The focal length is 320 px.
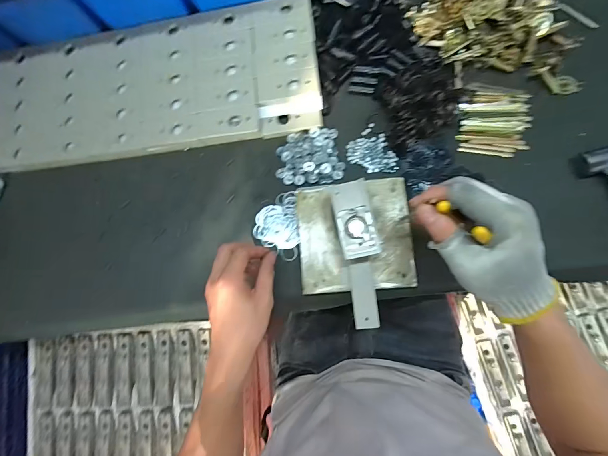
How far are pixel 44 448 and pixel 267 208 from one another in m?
0.778

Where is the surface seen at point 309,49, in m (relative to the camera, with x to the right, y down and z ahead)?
(0.007, -0.268, 0.475)

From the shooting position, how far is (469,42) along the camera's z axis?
456 mm

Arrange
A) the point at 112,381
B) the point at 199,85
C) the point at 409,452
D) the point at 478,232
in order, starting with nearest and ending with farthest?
the point at 478,232 → the point at 409,452 → the point at 199,85 → the point at 112,381

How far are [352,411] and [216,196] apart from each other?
0.356m

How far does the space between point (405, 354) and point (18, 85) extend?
0.805 metres

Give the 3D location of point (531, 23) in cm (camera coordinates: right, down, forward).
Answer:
(30.5, -27.5, 43.1)

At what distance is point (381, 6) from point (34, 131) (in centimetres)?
59.5

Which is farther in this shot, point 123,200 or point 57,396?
point 57,396

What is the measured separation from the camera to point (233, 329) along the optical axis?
36.0 cm

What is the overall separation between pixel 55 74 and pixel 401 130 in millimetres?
576

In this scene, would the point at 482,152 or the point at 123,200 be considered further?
the point at 123,200

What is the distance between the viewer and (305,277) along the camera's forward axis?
0.435 m

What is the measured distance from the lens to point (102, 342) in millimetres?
705

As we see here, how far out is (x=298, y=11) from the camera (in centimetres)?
48.6

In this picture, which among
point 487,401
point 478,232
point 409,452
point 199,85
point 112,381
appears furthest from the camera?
point 487,401

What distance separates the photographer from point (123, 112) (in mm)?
508

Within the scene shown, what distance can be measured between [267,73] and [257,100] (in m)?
0.044

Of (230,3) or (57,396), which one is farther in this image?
(57,396)

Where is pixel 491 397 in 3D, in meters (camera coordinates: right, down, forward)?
(0.451, 0.408, 0.777)

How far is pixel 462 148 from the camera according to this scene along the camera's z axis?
0.451 meters

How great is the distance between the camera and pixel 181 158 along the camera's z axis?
50.1 cm

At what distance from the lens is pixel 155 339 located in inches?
27.31
